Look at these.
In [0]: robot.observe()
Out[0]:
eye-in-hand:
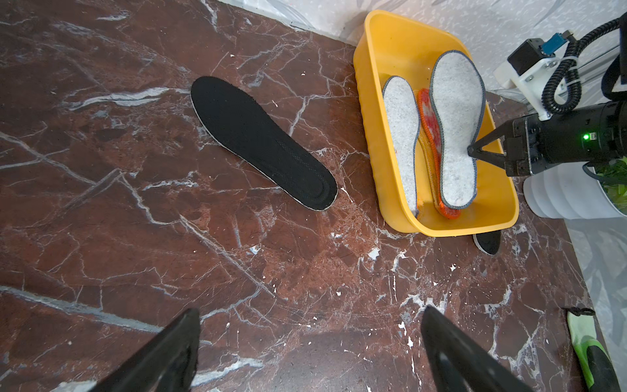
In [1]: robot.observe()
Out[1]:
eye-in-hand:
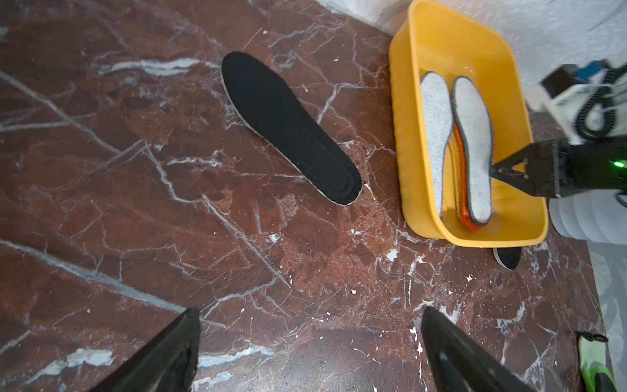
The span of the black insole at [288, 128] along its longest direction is 24 cm.
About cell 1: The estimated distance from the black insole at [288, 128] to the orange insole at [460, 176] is 30 cm.
